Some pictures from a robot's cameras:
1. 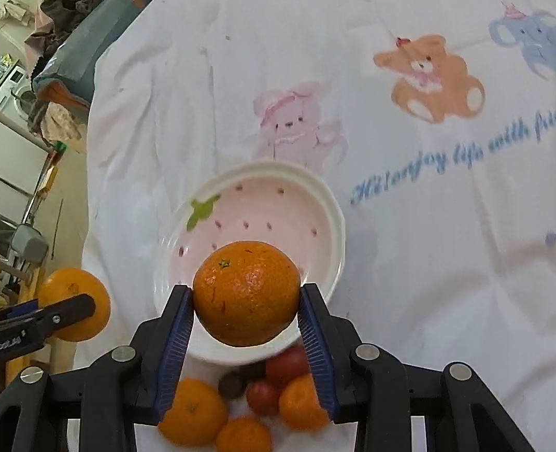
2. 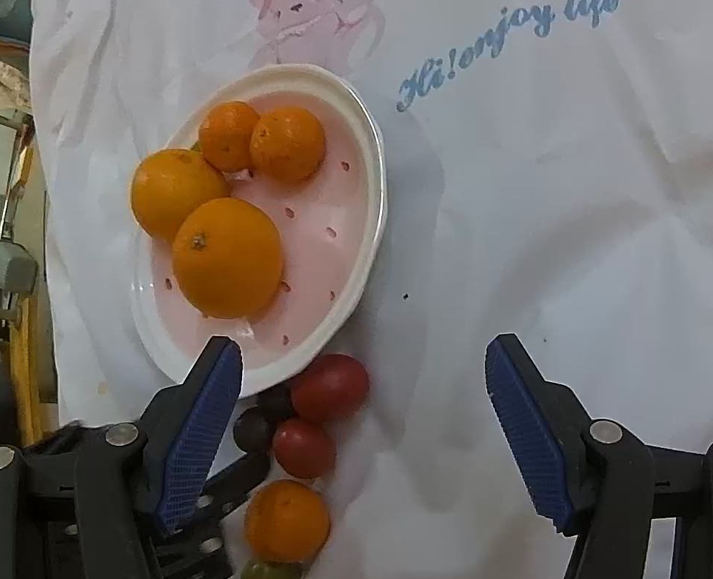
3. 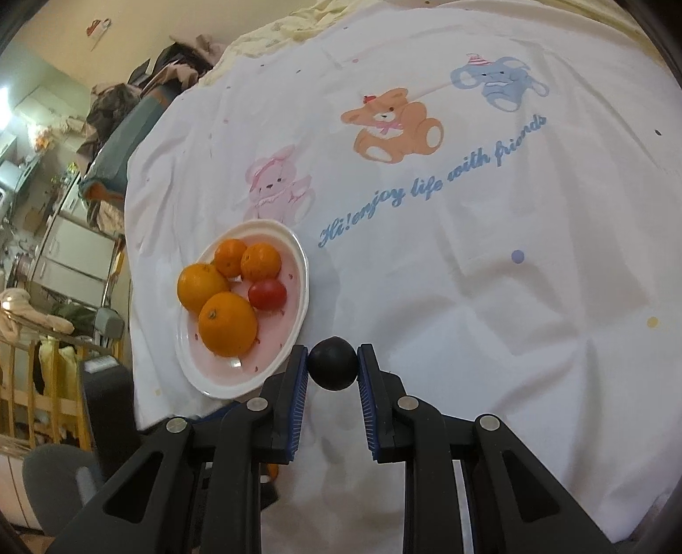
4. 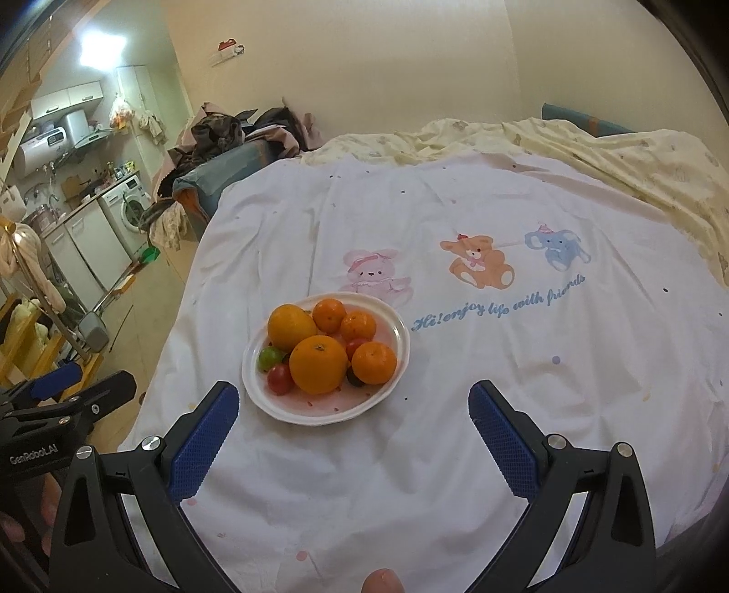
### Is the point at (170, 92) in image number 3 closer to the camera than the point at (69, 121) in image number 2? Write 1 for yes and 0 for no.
0

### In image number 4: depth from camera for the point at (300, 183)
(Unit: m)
About 0.739 meters.

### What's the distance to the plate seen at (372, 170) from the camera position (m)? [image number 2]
About 0.210 meters.

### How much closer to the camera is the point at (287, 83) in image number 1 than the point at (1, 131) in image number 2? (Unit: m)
1.598 meters.

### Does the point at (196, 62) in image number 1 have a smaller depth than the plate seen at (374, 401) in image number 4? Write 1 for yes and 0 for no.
0

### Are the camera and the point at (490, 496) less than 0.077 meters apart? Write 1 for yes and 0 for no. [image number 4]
0

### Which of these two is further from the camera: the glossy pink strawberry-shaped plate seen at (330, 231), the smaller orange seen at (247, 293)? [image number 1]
The glossy pink strawberry-shaped plate.

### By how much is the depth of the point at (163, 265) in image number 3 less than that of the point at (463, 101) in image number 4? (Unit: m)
0.905 meters.

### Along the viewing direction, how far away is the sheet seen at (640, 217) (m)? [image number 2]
About 0.159 meters.

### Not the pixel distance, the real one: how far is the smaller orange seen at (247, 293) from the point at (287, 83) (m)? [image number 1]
About 0.346 meters.

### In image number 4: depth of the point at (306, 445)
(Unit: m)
About 0.250 meters.

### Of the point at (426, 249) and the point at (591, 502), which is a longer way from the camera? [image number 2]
The point at (426, 249).

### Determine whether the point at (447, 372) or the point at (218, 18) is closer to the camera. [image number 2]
The point at (447, 372).

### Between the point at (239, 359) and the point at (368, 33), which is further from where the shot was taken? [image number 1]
The point at (368, 33).

